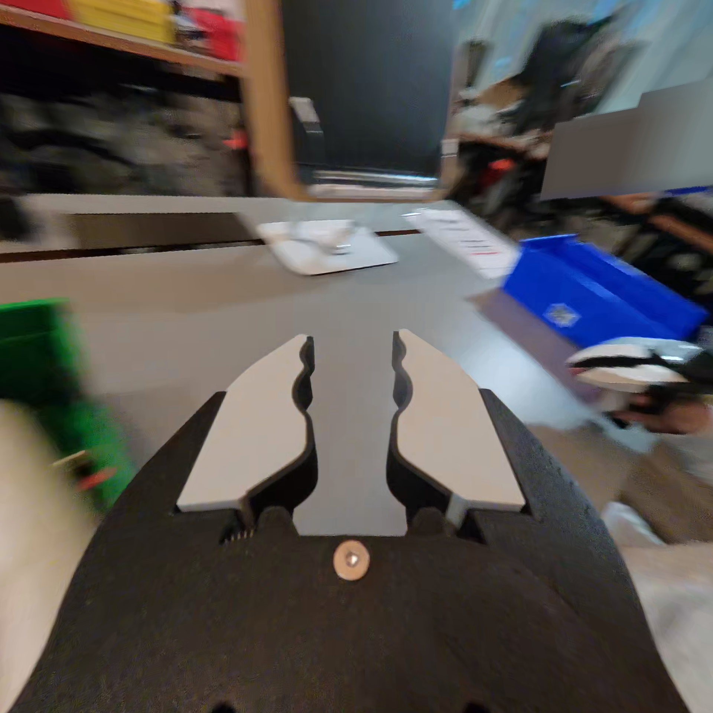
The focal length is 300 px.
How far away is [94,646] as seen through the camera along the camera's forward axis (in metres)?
0.044

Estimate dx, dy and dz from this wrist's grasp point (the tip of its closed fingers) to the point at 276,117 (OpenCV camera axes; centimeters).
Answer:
(-8.7, -25.5, 18.6)

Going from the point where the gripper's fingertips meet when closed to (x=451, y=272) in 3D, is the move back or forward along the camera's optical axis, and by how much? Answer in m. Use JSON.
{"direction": "forward", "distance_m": 0.488}

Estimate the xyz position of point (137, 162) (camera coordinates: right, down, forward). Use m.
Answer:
(-1.540, -1.369, 2.107)

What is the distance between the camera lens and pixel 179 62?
1.161m

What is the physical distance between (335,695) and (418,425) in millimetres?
53

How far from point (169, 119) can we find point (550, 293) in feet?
12.186

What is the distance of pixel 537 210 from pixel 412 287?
12.814 feet

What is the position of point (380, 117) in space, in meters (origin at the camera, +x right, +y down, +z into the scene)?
(0.033, -0.320, 0.400)

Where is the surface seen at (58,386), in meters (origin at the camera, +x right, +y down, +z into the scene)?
(-0.253, 0.025, 0.254)

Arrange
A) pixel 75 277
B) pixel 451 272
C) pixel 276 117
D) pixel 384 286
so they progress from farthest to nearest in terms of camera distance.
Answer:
pixel 451 272, pixel 384 286, pixel 75 277, pixel 276 117

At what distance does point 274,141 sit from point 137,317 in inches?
10.05

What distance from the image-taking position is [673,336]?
18.30 inches

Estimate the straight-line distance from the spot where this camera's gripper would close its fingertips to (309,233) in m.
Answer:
0.489

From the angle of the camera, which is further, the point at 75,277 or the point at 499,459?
the point at 75,277

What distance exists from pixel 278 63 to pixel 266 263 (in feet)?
0.785

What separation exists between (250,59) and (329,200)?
0.500 ft

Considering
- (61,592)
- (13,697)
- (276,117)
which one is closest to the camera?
(13,697)

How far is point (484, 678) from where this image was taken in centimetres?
3.8

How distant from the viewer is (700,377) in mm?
317

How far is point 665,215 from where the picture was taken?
1343 mm

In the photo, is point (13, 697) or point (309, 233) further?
point (309, 233)

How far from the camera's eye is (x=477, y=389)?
9.3cm

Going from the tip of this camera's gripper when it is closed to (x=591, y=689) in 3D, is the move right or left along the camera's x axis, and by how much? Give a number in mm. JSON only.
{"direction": "right", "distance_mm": 31}

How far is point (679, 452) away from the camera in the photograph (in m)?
0.405

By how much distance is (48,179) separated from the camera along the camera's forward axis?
1609 mm

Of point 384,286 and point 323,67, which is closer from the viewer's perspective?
point 323,67
